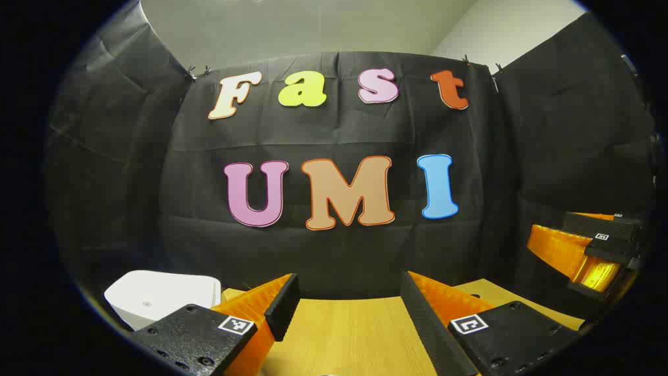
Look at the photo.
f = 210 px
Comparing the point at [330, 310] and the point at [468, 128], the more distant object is the point at [468, 128].
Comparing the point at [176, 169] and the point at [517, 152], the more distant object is the point at [176, 169].
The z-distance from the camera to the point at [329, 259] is 761 mm.
